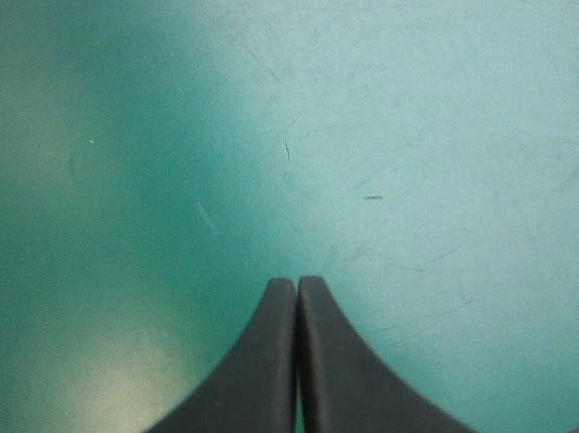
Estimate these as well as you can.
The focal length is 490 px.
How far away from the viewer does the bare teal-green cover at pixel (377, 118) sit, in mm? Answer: 253 mm or so.
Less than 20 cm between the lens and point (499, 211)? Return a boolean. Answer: false
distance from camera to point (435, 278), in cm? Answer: 23.7 cm from the camera.
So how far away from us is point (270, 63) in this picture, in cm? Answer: Somewhere near 26.2 cm.
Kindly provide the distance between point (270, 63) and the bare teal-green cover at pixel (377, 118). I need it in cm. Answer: About 6.5 cm apart.
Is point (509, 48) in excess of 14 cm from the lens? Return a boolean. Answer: true
